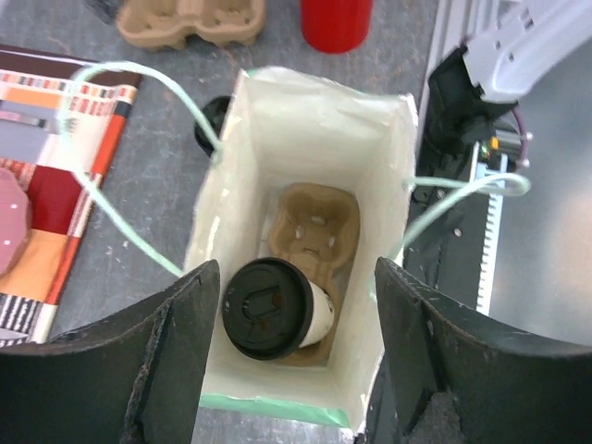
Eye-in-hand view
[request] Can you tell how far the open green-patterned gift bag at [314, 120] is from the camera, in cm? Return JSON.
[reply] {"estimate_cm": 29}
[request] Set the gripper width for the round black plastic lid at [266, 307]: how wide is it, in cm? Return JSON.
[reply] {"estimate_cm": 8}
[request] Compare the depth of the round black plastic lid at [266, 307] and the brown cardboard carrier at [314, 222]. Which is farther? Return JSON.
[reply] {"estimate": "brown cardboard carrier"}
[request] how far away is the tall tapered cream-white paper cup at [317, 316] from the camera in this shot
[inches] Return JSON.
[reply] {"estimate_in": 13}
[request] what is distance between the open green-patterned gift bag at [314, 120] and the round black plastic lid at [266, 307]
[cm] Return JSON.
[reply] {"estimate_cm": 16}
